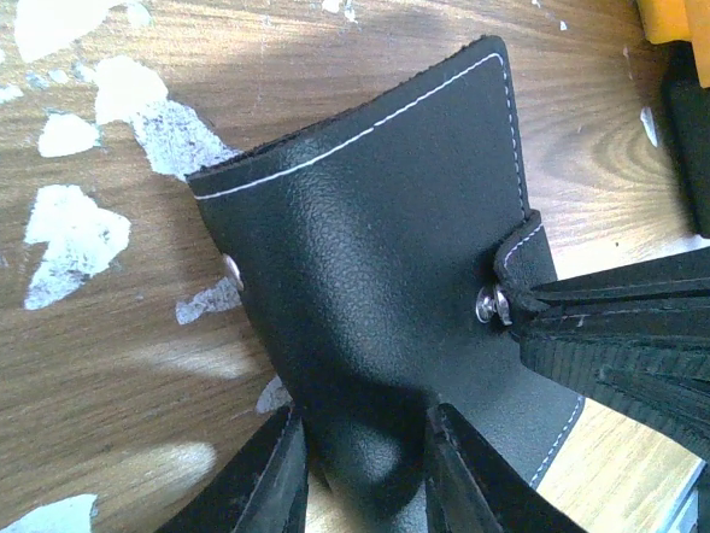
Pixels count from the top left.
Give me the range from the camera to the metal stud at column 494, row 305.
10.3 centimeters
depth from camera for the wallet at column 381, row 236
8.1 centimeters
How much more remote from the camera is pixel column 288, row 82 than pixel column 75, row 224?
2.1 centimeters
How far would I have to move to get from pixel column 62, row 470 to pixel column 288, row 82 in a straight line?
7.7 centimeters
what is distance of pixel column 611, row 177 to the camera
18.3 centimeters
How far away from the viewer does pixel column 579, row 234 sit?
17.0 centimeters
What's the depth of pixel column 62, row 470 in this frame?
7.2 centimeters
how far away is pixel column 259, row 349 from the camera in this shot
9.2 centimeters
